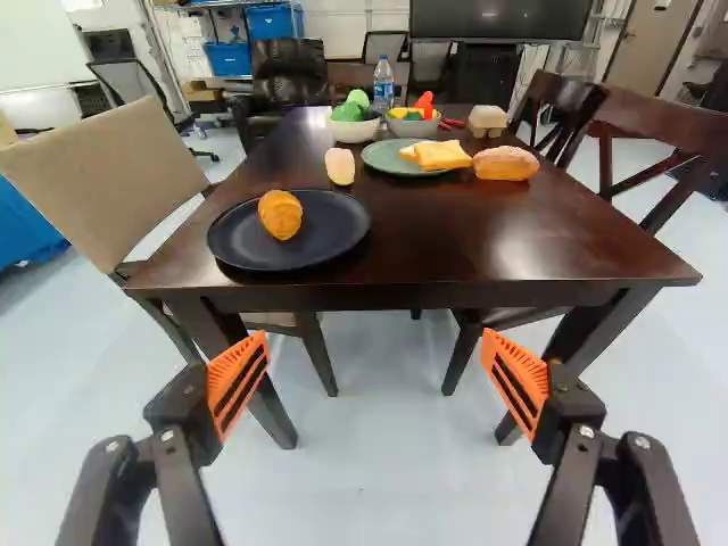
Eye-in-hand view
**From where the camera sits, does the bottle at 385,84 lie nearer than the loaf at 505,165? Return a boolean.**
False

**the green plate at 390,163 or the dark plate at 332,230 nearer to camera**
The dark plate

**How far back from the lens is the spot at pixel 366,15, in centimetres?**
About 306.5 cm

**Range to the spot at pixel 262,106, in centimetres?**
About 255.9 cm

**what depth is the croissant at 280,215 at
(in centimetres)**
About 40.6 cm

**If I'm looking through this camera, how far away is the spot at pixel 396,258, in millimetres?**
About 385 mm

